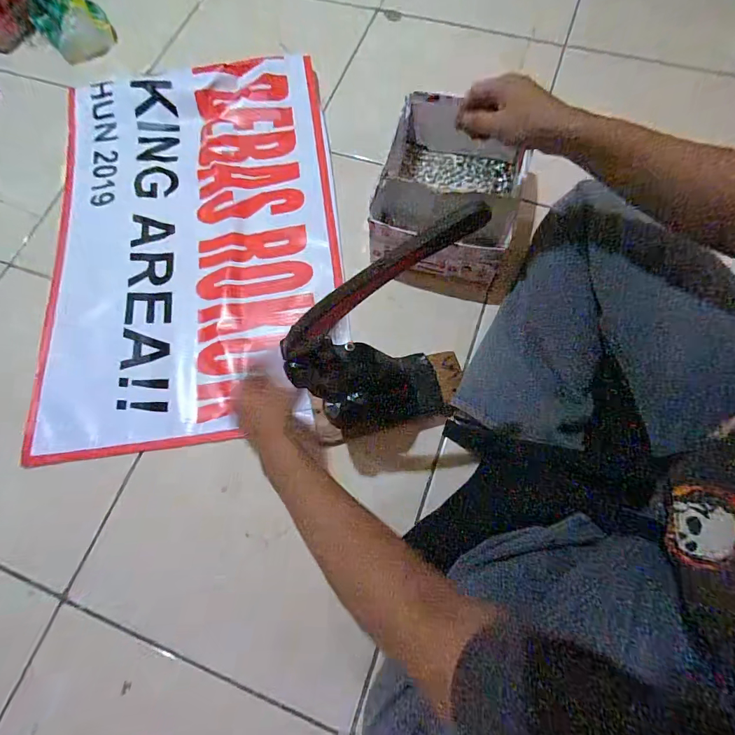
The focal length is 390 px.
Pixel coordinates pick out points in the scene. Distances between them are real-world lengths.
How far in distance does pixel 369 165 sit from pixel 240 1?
0.639m

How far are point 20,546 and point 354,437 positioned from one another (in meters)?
0.480

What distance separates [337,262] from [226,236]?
0.201 meters

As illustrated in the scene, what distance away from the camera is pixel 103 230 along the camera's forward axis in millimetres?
708

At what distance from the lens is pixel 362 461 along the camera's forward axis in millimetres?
548

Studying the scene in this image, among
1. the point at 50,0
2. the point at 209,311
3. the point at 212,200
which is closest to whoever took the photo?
the point at 209,311

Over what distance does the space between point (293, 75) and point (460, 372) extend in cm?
66.2

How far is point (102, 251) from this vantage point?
0.686 m

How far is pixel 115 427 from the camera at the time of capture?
0.583 meters

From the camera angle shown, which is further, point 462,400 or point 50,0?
point 50,0

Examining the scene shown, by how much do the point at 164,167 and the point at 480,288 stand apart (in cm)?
63.4

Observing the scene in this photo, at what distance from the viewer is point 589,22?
37.09 inches

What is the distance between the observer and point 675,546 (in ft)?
1.126

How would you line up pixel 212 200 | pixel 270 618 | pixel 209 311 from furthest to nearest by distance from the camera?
pixel 212 200 > pixel 209 311 > pixel 270 618

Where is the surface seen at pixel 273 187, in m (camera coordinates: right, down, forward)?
(-0.173, -0.332, 0.721)

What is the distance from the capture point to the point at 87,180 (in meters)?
0.753

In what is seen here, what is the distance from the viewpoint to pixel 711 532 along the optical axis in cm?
32.8

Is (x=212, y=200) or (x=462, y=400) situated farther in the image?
(x=212, y=200)

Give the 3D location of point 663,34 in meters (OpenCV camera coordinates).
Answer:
(0.706, -0.792, 0.932)

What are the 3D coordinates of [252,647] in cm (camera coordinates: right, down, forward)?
(-14.4, 35.1, 49.0)

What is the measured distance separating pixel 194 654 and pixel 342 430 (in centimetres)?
32.7

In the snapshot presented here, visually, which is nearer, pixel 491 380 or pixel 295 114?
pixel 491 380

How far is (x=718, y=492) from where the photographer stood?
340mm
